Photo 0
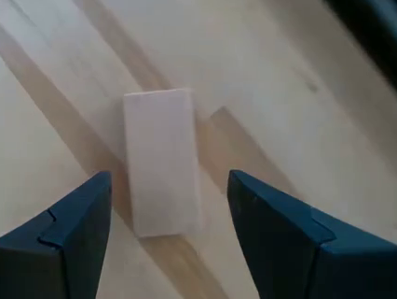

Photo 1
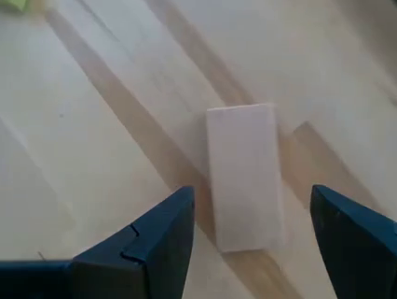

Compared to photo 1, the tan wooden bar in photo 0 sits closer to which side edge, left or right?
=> left
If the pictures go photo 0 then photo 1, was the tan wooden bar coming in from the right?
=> no
